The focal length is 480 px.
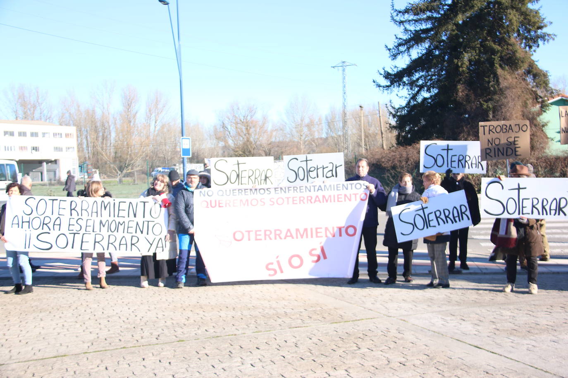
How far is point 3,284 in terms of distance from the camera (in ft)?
26.6

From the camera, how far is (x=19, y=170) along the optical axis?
89.5 feet

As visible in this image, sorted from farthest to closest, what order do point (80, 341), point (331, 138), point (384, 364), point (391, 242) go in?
point (331, 138)
point (391, 242)
point (80, 341)
point (384, 364)

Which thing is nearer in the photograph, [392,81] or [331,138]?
[392,81]

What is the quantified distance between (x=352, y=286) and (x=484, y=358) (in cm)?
315

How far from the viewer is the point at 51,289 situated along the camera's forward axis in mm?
7711

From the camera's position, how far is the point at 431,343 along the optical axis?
185 inches

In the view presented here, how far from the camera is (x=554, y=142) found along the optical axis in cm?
3281

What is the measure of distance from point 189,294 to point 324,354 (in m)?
3.11

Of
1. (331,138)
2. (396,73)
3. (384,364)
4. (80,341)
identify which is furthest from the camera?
(331,138)

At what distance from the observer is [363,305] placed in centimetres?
618

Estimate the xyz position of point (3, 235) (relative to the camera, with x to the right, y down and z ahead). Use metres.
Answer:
(-4.37, 0.72, 7.47)

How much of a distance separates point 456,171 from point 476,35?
19.6 meters

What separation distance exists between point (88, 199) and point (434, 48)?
24843 mm

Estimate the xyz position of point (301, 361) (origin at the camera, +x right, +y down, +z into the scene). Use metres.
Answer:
(0.15, 1.55, 4.30)

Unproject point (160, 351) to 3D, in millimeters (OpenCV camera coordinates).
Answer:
(-1197, 1573, 4637)

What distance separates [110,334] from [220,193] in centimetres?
290

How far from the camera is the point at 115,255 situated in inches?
346

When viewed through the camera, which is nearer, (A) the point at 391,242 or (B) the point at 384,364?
(B) the point at 384,364

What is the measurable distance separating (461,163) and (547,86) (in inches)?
874

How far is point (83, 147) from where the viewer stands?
217 feet

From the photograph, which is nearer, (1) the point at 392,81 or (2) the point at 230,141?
(1) the point at 392,81

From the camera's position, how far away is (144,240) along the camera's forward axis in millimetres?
7582
